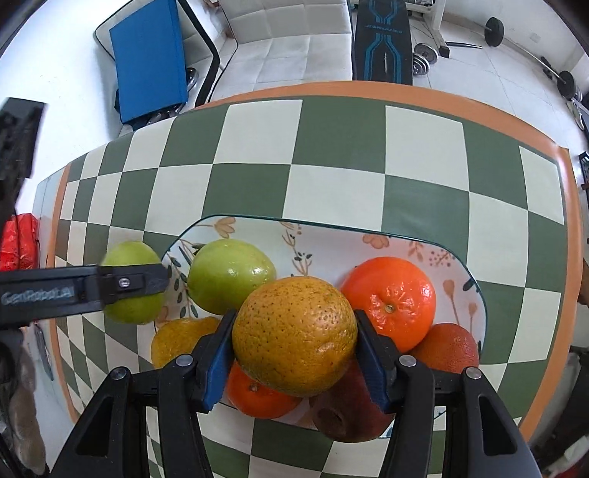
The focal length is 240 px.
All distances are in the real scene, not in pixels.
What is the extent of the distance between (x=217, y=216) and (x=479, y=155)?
238 mm

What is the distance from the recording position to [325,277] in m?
0.170

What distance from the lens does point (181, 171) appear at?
0.221 metres

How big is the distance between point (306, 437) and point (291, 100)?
0.324 metres

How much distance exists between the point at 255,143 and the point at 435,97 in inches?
7.35

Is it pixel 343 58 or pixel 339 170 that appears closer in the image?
pixel 339 170

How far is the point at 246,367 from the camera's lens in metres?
0.084

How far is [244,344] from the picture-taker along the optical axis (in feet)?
0.272

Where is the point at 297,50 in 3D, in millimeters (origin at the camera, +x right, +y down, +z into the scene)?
(10, -586, 563)

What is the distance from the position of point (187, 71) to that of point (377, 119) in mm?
791

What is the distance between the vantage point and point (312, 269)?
0.172m

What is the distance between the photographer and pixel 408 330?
4.41 inches

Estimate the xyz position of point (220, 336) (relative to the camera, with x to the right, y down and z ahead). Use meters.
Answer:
(-0.030, 0.039, 0.086)

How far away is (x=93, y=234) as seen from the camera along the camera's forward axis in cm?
25.2

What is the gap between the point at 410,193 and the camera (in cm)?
17.2

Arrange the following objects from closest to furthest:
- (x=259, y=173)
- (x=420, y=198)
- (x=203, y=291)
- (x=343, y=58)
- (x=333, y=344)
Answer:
1. (x=333, y=344)
2. (x=203, y=291)
3. (x=420, y=198)
4. (x=259, y=173)
5. (x=343, y=58)

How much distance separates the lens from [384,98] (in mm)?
186

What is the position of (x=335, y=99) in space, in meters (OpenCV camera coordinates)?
(0.039, -0.132, 0.194)

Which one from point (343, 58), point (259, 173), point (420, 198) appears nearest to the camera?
point (420, 198)

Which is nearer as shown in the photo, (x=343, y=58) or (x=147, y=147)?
(x=147, y=147)

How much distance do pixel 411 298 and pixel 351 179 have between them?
0.107m

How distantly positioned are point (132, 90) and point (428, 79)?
1.315 meters

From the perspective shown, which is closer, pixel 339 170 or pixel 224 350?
pixel 224 350
